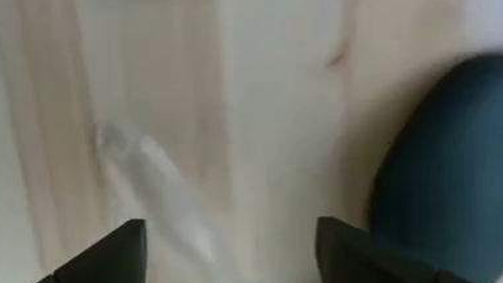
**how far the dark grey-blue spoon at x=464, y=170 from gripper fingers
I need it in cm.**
8 centimeters

